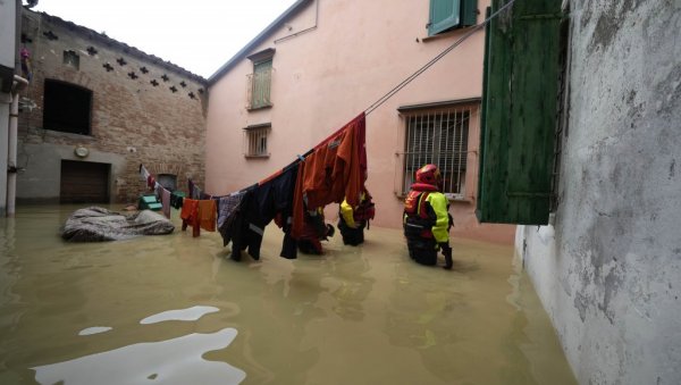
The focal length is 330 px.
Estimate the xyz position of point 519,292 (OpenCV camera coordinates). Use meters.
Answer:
(1.77, 0.99, 3.22)

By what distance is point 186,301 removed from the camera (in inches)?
106

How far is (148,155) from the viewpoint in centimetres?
1103

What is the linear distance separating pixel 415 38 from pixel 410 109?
1.58 metres

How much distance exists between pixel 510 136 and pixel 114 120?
11.5m

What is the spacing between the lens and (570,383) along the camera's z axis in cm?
174

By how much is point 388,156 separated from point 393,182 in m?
0.62

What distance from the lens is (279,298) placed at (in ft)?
9.43

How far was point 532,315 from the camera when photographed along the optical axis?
2.63m

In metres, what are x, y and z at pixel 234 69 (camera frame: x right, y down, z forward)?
(-3.78, -4.37, 11.61)

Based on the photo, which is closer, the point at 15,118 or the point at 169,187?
the point at 15,118

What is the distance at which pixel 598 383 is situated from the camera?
1.41 metres

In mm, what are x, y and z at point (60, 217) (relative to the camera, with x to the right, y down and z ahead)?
(-5921, 528, 6891)

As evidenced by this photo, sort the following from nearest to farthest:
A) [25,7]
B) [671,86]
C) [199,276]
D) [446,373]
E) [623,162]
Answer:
[671,86] < [623,162] < [446,373] < [199,276] < [25,7]

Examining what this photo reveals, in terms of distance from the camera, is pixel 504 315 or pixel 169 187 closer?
pixel 504 315

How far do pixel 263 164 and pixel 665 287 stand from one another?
33.1 ft

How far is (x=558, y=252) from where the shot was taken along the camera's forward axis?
2.22 meters

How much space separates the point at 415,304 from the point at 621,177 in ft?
6.26

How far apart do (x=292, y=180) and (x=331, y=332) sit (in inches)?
68.1

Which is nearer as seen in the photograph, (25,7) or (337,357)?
(337,357)

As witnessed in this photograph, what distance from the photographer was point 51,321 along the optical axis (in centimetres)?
220

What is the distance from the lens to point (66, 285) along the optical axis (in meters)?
2.89

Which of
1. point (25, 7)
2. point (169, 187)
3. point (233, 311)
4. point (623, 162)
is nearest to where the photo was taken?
point (623, 162)
